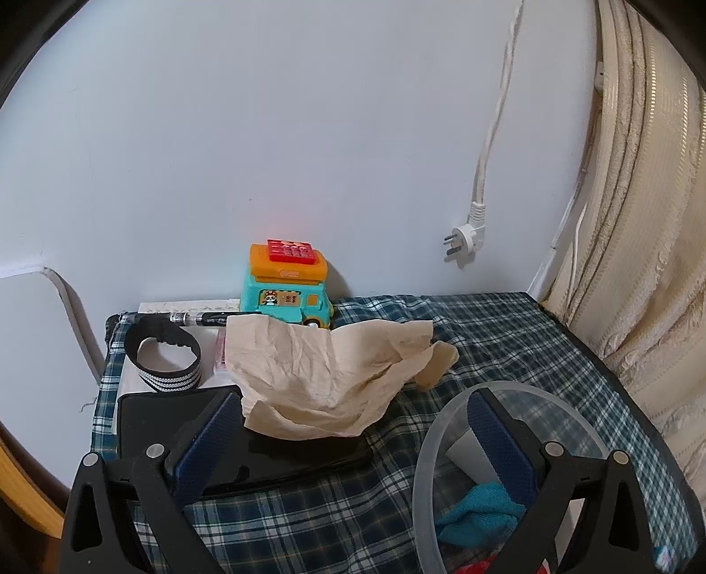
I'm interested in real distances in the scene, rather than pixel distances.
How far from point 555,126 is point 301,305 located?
459mm

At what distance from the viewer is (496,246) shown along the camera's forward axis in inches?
15.17

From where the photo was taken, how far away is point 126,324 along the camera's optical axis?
188mm

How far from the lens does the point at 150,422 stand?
4.79 inches

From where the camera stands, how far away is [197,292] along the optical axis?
0.243 meters

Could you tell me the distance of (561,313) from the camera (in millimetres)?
425

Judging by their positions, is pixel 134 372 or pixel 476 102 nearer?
pixel 134 372

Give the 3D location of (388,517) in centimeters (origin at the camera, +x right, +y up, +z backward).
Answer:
(1.9, -12.6, -11.1)

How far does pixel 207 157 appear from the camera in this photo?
18.6 cm

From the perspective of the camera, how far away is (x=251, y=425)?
0.126 metres

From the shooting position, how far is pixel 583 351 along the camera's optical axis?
0.353m

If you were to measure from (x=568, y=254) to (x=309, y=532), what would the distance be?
54.6 cm

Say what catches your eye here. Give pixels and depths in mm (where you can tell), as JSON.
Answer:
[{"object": "clear bowl", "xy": [443, 414]}, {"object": "cream curtain", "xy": [644, 220]}, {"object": "white notebook", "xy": [184, 305]}, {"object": "flat black case", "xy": [283, 462], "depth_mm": 134}, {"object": "striped black band", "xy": [169, 359]}, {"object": "crumpled beige tissue", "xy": [327, 372], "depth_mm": 195}]

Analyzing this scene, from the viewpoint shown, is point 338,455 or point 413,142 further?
point 413,142

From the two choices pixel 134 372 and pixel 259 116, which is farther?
pixel 259 116

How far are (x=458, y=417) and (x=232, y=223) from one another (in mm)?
243

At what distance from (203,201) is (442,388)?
0.265 metres

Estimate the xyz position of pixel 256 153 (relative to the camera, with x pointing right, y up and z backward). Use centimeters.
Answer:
(-8.0, 11.2, -20.1)
